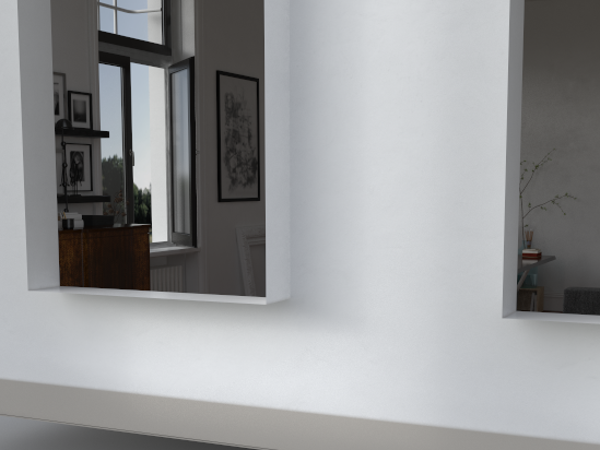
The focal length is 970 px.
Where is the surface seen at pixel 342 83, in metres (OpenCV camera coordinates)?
(0.23, -0.75, 5.28)

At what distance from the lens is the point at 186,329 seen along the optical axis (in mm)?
5767

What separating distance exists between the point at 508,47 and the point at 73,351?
3.30 m

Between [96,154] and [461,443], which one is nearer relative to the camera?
[461,443]

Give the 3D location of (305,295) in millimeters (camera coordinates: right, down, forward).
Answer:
(31, 396, 5419)

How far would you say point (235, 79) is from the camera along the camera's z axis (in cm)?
1025

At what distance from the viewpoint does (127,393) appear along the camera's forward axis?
235 inches

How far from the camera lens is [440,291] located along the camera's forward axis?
5.08 metres

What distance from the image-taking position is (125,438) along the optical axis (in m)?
7.27

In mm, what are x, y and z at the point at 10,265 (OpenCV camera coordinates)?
(-1892, 269, 6327)

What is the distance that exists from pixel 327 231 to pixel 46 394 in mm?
2284

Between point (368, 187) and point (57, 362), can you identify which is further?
point (57, 362)

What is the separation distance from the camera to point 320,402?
5.41 meters

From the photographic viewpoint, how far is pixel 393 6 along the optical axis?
514cm

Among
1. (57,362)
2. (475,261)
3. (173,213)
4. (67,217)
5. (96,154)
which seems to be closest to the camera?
(475,261)

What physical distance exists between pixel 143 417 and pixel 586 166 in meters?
7.23

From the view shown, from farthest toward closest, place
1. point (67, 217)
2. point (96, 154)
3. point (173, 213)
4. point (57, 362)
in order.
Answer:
point (173, 213), point (96, 154), point (67, 217), point (57, 362)

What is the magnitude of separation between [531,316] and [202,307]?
6.48 feet

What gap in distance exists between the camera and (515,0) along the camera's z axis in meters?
4.68

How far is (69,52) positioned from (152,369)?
3.11 meters

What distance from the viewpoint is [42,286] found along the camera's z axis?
6.01 meters

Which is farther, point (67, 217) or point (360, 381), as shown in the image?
point (67, 217)

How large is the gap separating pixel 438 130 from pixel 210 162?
16.5ft
